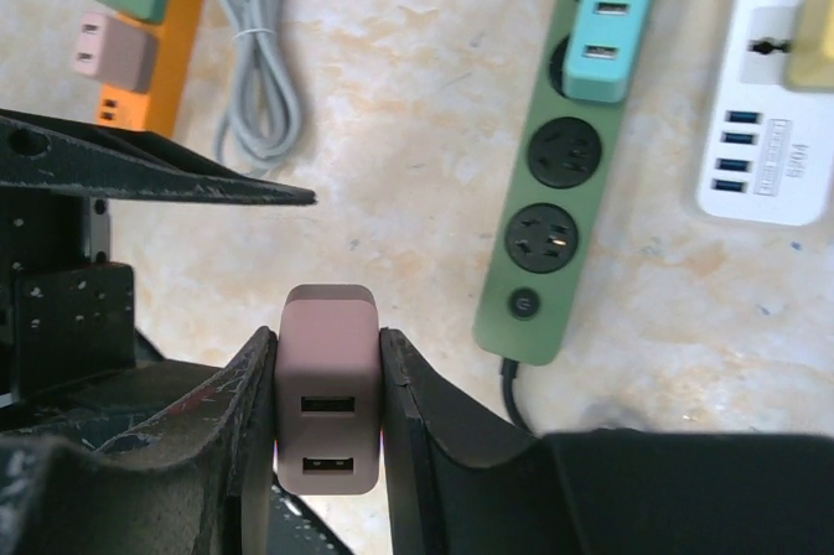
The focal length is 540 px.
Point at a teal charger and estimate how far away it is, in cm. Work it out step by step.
Location: (614, 3)
Edge pixels: (571, 33), (637, 49)
Size in pixels = sqrt((637 - 571)**2 + (49 - 33)**2) = 68 px
Physical size ~ 2.7 cm
Distance = focal length * physical size / size in pixels = 540 * 2.7 / 68 = 21.4 cm
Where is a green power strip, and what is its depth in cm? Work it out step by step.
Location: (548, 217)
Edge pixels: (521, 142), (608, 165)
Size in pixels = sqrt((608 - 521)**2 + (165 - 142)**2) = 90 px
Physical size ~ 4.4 cm
Distance = focal length * physical size / size in pixels = 540 * 4.4 / 90 = 26.4 cm
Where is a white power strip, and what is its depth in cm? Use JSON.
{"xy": [775, 126], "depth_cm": 23.6}
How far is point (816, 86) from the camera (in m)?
0.22
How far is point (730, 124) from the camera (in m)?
0.24
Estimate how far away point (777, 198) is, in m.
0.24
